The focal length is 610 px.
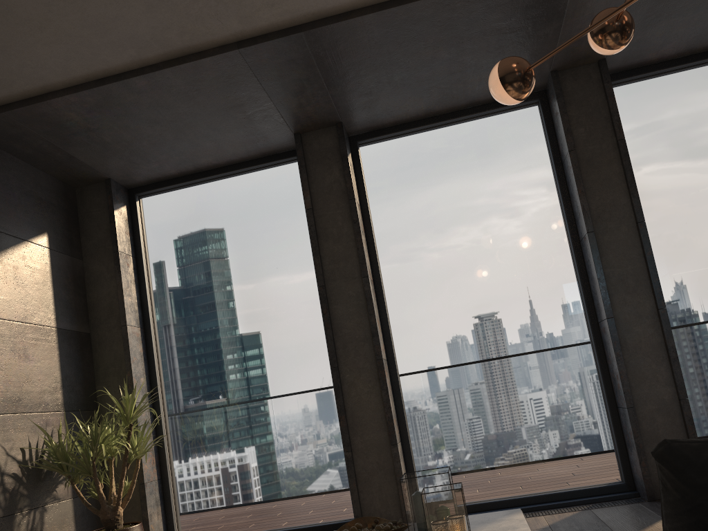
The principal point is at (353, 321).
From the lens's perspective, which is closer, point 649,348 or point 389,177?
point 649,348

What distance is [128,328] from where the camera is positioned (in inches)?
186

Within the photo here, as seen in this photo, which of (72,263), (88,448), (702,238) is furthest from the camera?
(72,263)

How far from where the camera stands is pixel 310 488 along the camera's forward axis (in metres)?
4.60

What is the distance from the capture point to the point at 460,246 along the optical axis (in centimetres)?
462

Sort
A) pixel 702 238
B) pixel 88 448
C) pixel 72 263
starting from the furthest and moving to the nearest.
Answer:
pixel 72 263
pixel 702 238
pixel 88 448

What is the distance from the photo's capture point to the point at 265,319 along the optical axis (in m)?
4.82

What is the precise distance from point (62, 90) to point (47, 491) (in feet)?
8.32

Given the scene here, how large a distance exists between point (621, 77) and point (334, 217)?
235 cm

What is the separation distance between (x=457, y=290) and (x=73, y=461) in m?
2.91

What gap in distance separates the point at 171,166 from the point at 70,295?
127 centimetres

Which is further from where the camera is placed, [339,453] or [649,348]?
[339,453]

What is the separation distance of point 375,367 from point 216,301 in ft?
4.82

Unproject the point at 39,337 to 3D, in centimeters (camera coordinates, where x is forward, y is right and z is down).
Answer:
(419, -216, 11)

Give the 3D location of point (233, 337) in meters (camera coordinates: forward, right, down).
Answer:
(4.85, -0.96, 0.12)

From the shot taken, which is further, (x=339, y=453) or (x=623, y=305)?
(x=339, y=453)

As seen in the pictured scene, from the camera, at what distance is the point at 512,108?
15.3 ft

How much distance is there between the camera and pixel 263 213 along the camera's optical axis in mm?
4929

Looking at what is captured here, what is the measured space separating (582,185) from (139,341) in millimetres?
3514

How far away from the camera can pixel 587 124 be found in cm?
428

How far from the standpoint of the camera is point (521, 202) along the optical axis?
4571 millimetres

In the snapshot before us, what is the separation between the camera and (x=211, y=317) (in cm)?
490

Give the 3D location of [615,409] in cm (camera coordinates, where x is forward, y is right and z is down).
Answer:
(425, 182, 61)
